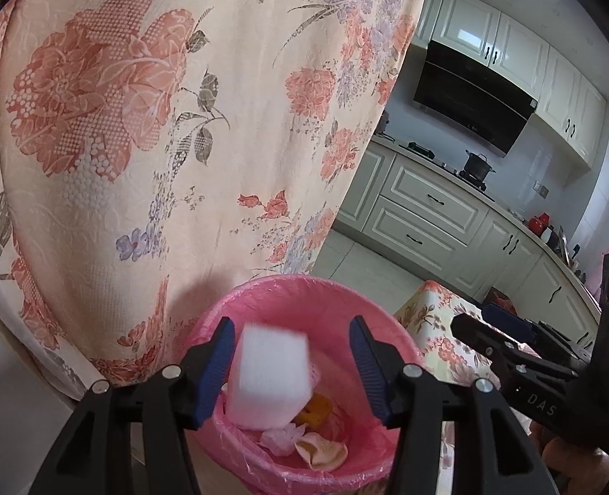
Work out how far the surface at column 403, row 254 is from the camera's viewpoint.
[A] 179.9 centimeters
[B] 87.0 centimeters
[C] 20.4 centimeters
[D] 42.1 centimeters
[A]
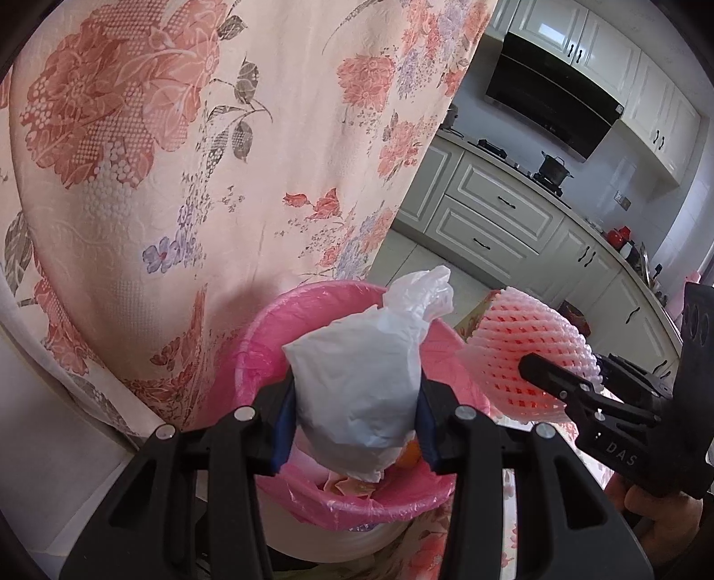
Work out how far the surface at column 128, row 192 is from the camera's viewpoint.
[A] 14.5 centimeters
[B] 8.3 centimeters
[B]
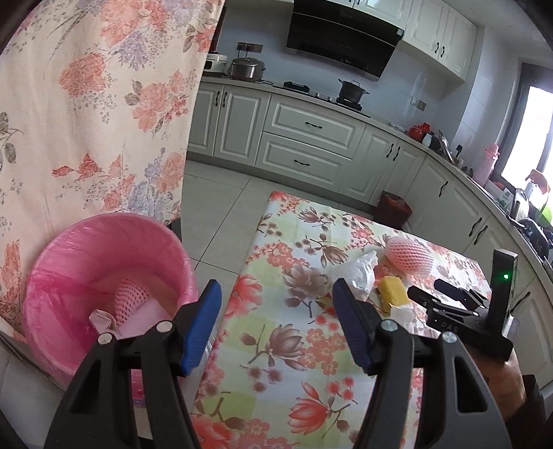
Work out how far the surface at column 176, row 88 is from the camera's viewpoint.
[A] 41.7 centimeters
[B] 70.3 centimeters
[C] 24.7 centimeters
[A]
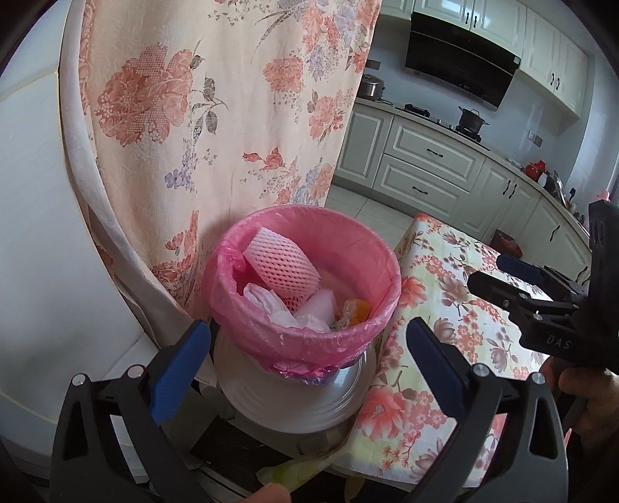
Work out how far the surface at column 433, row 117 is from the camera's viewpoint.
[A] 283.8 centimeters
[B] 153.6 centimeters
[B]
